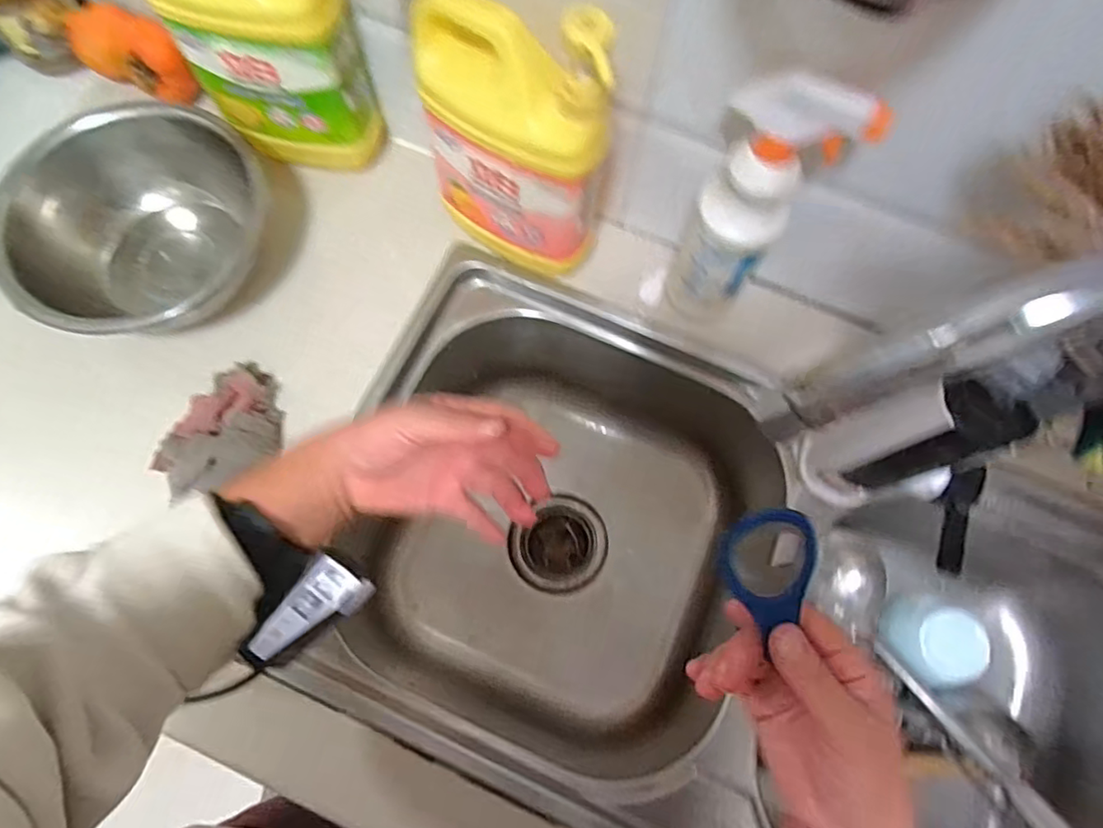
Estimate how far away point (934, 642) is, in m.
0.569
